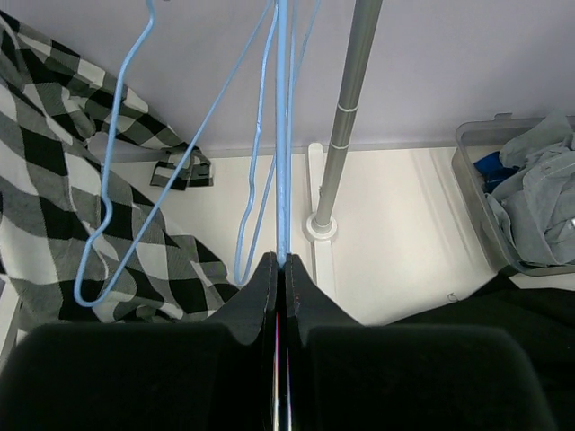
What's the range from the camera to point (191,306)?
38.8 centimetres
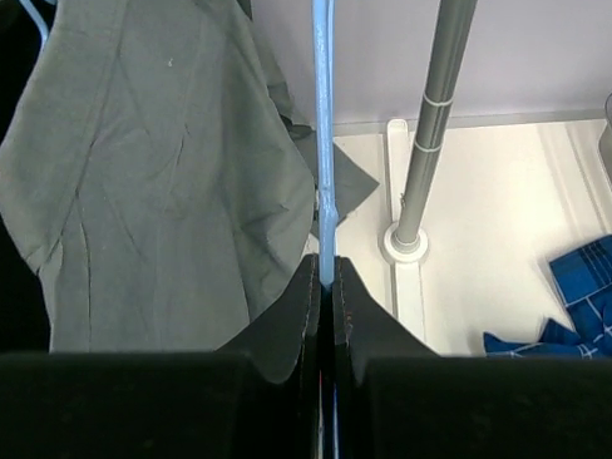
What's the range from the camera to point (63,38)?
23.1 centimetres
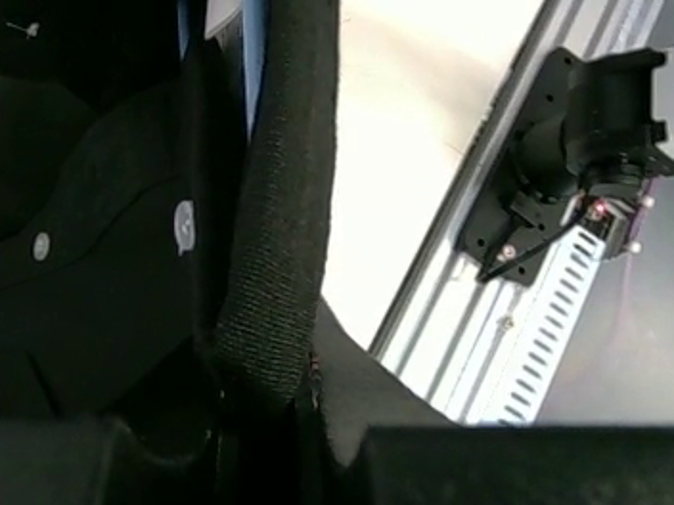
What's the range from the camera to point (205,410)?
7.9 centimetres
